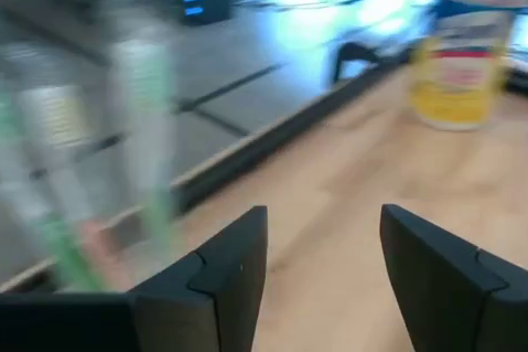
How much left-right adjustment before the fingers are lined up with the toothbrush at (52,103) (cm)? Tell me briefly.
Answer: For the toothbrush at (52,103): 13.2 centimetres to the left.
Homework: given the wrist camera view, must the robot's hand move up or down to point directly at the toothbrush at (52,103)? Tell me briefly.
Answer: Up, as the camera sees it.
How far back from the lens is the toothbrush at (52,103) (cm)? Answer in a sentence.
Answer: The toothbrush at (52,103) sits about 17.7 centimetres away.
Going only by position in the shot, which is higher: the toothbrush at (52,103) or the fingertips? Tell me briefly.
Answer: The toothbrush at (52,103) is higher in the shot.
